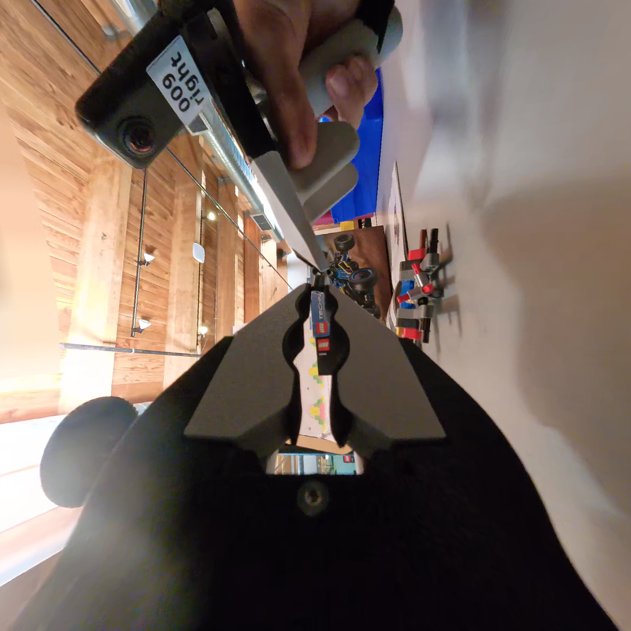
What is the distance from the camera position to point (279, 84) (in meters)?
0.131

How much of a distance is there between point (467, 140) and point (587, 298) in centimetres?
9.9

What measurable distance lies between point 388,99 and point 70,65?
411.4 centimetres

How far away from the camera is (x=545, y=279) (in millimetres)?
83

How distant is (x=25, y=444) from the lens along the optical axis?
147.7 centimetres

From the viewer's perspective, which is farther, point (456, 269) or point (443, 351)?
point (443, 351)

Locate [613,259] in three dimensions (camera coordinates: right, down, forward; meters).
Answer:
(0.068, -0.013, 0.060)

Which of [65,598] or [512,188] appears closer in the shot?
[65,598]

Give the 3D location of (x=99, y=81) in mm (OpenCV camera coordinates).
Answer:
(-128, -138, 157)

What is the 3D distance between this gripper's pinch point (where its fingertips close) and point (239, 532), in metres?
0.120

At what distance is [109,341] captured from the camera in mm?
2434

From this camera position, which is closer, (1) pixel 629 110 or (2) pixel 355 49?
(1) pixel 629 110

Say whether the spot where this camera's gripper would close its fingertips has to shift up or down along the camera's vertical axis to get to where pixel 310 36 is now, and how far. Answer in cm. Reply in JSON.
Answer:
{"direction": "up", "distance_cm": 14.8}

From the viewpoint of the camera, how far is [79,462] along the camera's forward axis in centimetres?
98.9

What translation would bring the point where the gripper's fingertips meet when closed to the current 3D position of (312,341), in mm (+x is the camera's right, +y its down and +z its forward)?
(-7, 75, 458)

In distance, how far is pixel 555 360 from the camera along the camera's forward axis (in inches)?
3.21

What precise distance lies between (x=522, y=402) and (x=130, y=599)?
12.4cm

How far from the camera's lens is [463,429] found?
0.066 metres

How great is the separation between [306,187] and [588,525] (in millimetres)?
165

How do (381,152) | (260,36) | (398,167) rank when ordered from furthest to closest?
(381,152)
(398,167)
(260,36)

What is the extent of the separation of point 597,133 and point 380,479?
92mm

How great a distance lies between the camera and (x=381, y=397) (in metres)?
0.074

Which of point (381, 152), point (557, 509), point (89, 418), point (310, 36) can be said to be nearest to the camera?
point (557, 509)

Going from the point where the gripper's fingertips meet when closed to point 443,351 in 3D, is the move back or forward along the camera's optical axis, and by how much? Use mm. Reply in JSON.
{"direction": "forward", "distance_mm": 43}

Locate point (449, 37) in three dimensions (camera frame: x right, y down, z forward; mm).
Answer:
(69, -143, 136)

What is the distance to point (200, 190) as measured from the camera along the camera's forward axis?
412.2cm

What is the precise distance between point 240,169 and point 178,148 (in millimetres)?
950
